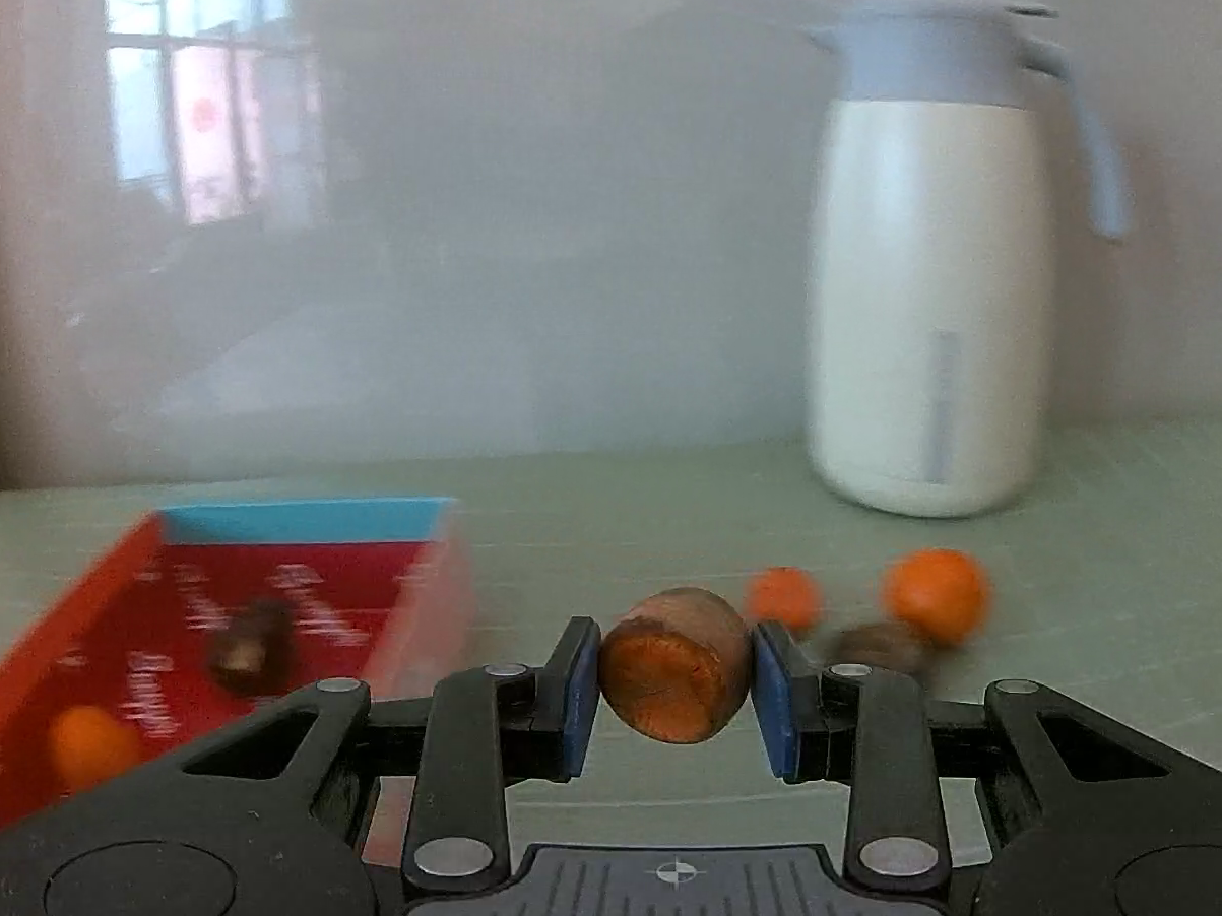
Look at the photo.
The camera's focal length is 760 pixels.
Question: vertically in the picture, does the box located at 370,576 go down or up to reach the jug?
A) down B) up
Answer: B

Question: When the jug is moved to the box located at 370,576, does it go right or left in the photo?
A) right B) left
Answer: B

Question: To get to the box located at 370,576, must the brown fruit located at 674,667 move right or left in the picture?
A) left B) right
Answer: A

